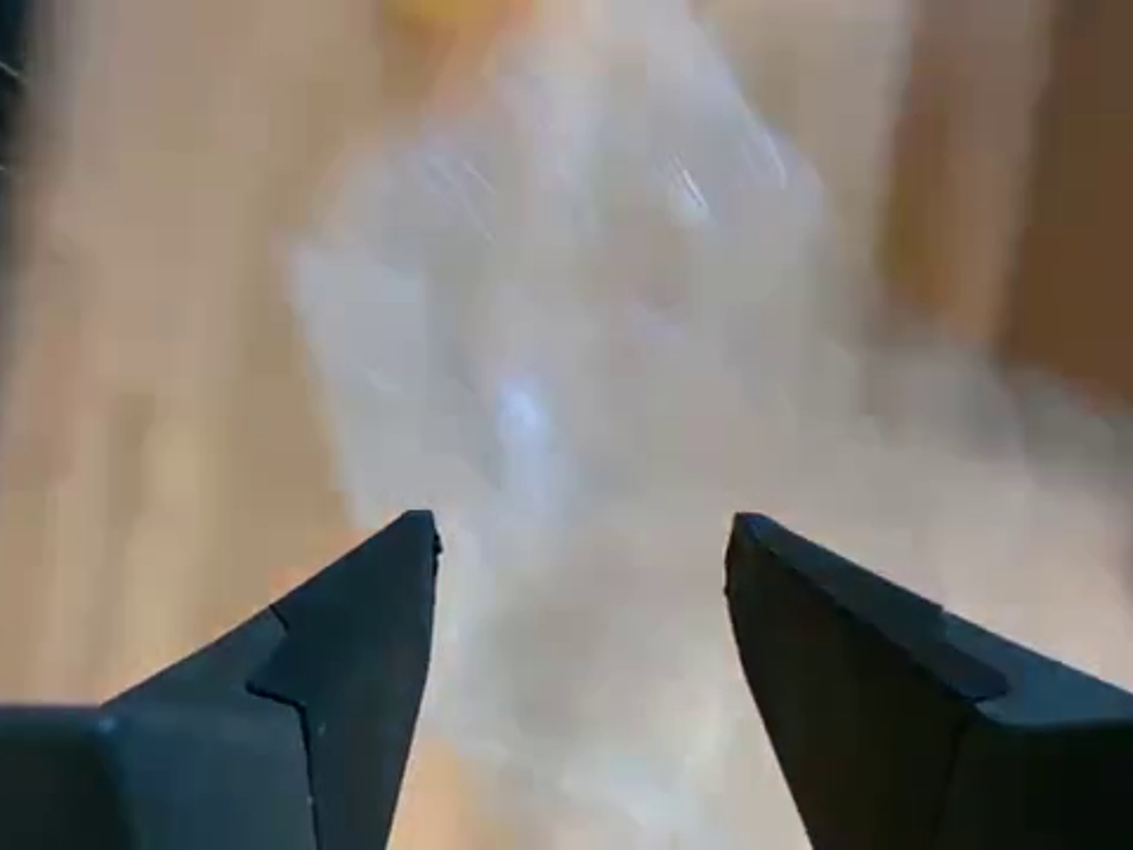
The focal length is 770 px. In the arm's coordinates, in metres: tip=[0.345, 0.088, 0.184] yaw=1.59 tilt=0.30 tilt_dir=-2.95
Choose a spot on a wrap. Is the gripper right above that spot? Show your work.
Wrap: pixel (581, 402)
Going straight down, the gripper lands at: (586, 444)
Error right in the image ≈ -0.002 m
Error up in the image ≈ 0.017 m
Image right, in the arm's axes = (cos(yaw), sin(yaw)) = (cos(1.59), sin(1.59)) = (-0.019, 1.000)
Image up, in the arm's axes = (-sin(yaw), cos(yaw)) = (-1.000, -0.019)
Move = error right · image right + error up · image up = -0.002 · (-0.019, 1.000) + 0.017 · (-1.000, -0.019) = (-0.017, -0.002) m
Goal = tip + move = (0.345, 0.088) + (-0.017, -0.002) = (0.328, 0.086) m
Length of the move = √((-0.017)² + (-0.002)²) = 0.017 m
Lined up (within 0.02 m)? 0.017 < 0.02, so yes
